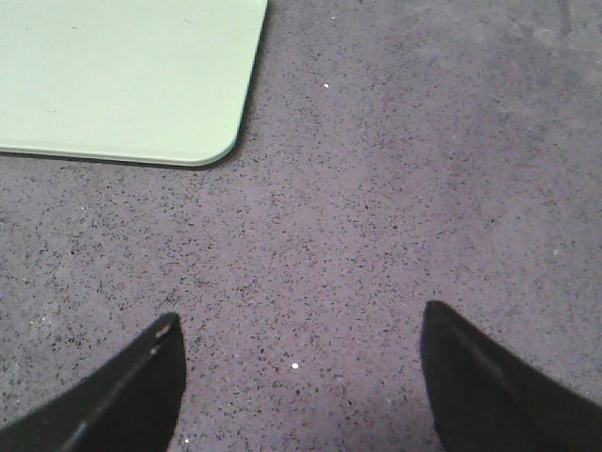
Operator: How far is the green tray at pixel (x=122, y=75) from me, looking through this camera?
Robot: 43.9 cm.
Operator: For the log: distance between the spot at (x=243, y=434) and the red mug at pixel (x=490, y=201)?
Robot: I can't tell, because I don't see any red mug.
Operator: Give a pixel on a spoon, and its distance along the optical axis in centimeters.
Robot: I can't answer that: there isn't a spoon in the photo.
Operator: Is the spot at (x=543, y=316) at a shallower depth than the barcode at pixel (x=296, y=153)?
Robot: There isn't a barcode in this view.
